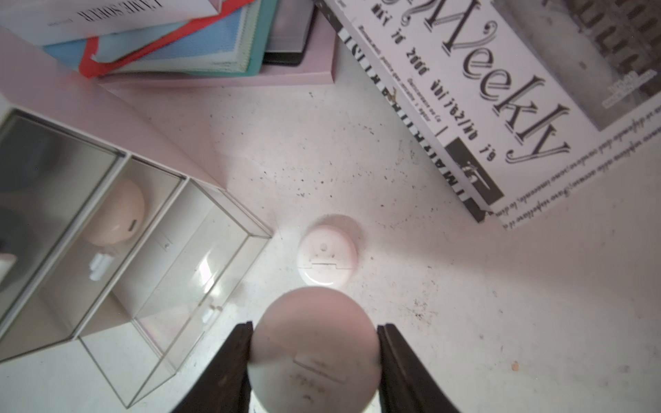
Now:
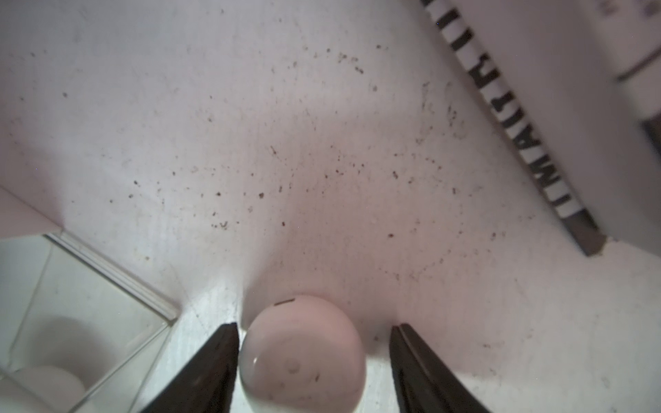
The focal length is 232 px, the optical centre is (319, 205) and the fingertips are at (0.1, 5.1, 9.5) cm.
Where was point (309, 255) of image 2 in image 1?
[341, 212]
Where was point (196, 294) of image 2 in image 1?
[283, 227]
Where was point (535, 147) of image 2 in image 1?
[444, 167]
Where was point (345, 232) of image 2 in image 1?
[360, 202]
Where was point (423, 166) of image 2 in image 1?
[398, 174]
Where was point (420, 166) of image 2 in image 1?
[397, 174]
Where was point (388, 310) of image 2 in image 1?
[379, 242]
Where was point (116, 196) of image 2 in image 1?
[254, 177]
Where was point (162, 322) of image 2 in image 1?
[263, 238]
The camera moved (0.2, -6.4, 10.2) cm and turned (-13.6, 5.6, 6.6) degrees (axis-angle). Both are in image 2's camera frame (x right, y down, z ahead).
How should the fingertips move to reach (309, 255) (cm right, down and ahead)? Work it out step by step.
Match in image 1: (341, 212)
Lens distortion: small
With the camera's turn undone = (341, 212) rotated by (13.6, -5.6, -6.6) degrees = (316, 155)
Disparity in y = 155 - 255 = -100 px
Pixels from centre = 155 - 205 = -50 px
Depth = (focal length × move down - pixels from centre × move ahead) / disparity = (232 × (-6.4) - (-50) × 10.2) / (-100) = (-1484.8 - (-510)) / (-100) = -974.8 / (-100) = 9.7 cm
Right of the camera ≈ -0.4 cm
Down from the camera ≈ 1.9 cm
Offset = (right, down, depth) - fingertips = (-0.4, 1.9, 9.7) - (0.1, 5.1, 9.5) = (-0.5, -3.2, 0.2) cm
Would the fingertips close on that exact spot? no
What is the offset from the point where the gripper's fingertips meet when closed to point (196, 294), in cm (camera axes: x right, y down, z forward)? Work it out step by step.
Match in image 1: (283, 227)
Lens distortion: small
With the camera's turn undone = (283, 227) rotated by (13.6, -5.6, -6.6) degrees = (259, 177)
Disparity in y = 177 - 294 = -117 px
Pixels from centre = 177 - 205 = -28 px
Depth = (focal length × move down - pixels from centre × move ahead) / disparity = (232 × (-6.4) - (-28) × 10.2) / (-117) = (-1484.8 - (-285.6)) / (-117) = -1199.2 / (-117) = 10.2 cm
Right of the camera ≈ -5.4 cm
Down from the camera ≈ 3.6 cm
Offset = (right, down, depth) - fingertips = (-5.4, 3.6, 10.2) - (0.1, 5.1, 9.5) = (-5.5, -1.5, 0.7) cm
Would the fingertips close on that exact spot? no
